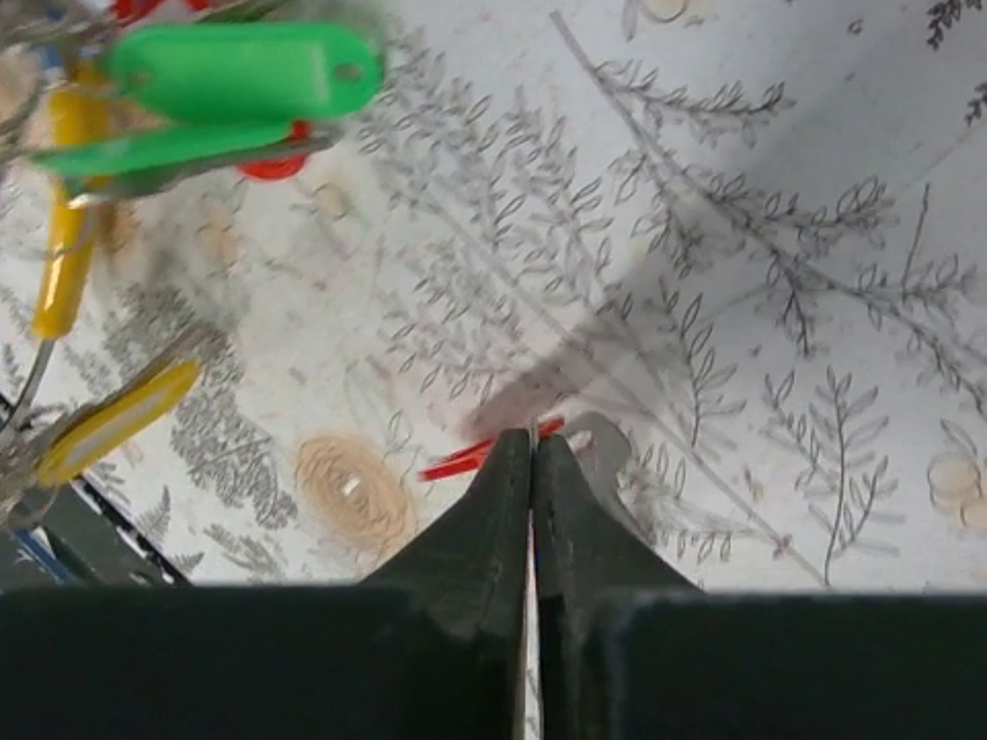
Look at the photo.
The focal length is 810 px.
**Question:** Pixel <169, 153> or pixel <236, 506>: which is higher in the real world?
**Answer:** It's pixel <169, 153>.

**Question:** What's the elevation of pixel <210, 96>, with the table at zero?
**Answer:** It's 2.1 centimetres up.

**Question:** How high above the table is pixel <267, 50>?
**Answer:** It's 1.6 centimetres up.

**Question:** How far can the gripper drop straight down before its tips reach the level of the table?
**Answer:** The drop is 2.9 centimetres.

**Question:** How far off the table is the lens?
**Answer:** The camera is at 13.8 centimetres.

